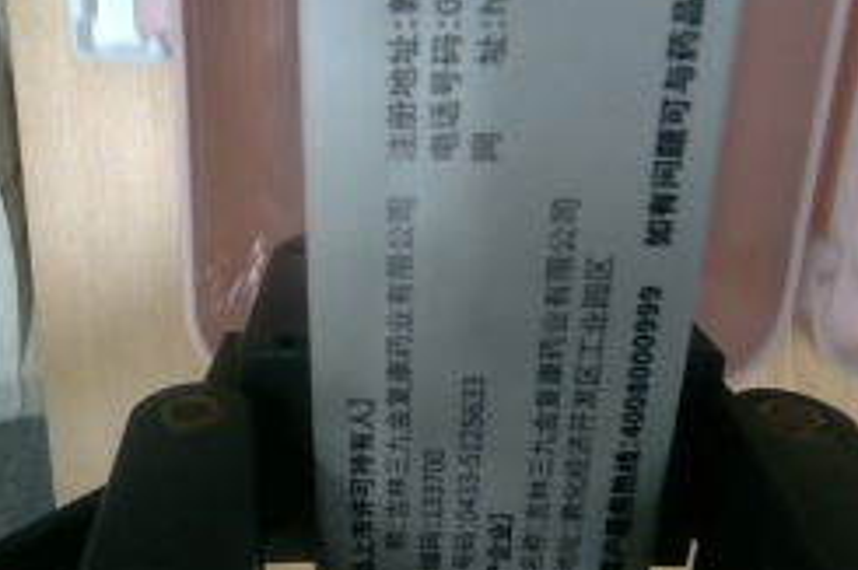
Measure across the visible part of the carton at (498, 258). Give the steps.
Physical size ≈ 3.3 cm
Edges: (309, 258), (698, 258)
Size in pixels = 698 − 309 = 389 px
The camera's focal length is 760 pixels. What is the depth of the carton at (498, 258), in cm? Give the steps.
Distance from the camera = focal length × physical size / size in pixels = 760 × 3.3 / 389 = 6.4 cm
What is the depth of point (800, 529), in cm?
6.0
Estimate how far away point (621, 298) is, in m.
0.066
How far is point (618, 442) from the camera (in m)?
0.072
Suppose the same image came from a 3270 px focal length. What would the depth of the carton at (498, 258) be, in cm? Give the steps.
Distance from the camera = focal length × physical size / size in pixels = 3270 × 3.3 / 389 = 27.7 cm
